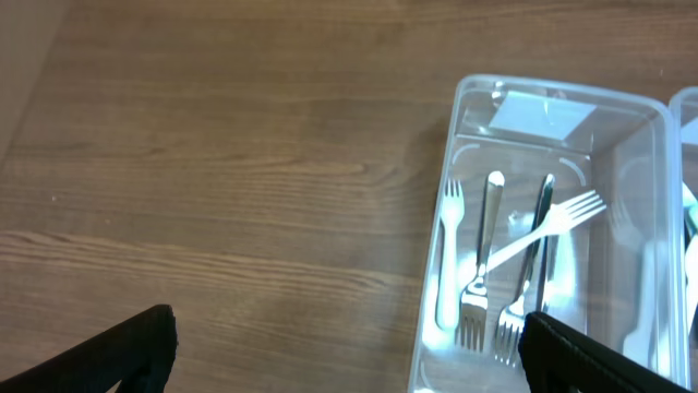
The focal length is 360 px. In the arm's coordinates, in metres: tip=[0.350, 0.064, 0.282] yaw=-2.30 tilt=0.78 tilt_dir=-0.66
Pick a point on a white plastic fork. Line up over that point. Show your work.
White plastic fork: pixel (568, 213)
Spot straight below the gripper: (367, 316)
Gap right in the image ≈ 0.219 m
Gap up in the image ≈ 0.107 m
Image right, in the arm's axes = (cos(yaw), sin(yaw)) = (cos(-2.30), sin(-2.30)) = (-0.666, -0.746)
Image up, in the arm's axes = (-sin(yaw), cos(yaw)) = (0.746, -0.666)
Move = gap right · image right + gap up · image up = 0.219 · (-0.666, -0.746) + 0.107 · (0.746, -0.666) = (-0.066, -0.235) m
Goal = tip + move = (0.350, 0.064) + (-0.066, -0.235) = (0.284, -0.171) m
Distance to move = √((-0.066)² + (-0.235)²) = 0.244 m
Lined up before the move (within 0.02 m)? 0.244 ≥ 0.02, so no
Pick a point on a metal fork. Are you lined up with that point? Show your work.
Metal fork: pixel (473, 296)
Spot straight below the gripper: (367, 316)
Gap right in the image ≈ 0.110 m
Gap up in the image ≈ 0.021 m
Image right, in the arm's axes = (cos(yaw), sin(yaw)) = (cos(-2.30), sin(-2.30)) = (-0.666, -0.746)
Image up, in the arm's axes = (-sin(yaw), cos(yaw)) = (0.746, -0.666)
Move = gap right · image right + gap up · image up = 0.110 · (-0.666, -0.746) + 0.021 · (0.746, -0.666) = (-0.058, -0.096) m
Goal = tip + move = (0.350, 0.064) + (-0.058, -0.096) = (0.292, -0.032) m
Distance to move = √((-0.058)² + (-0.096)²) = 0.112 m
Lined up (within 0.02 m)? 0.112 ≥ 0.02, so no
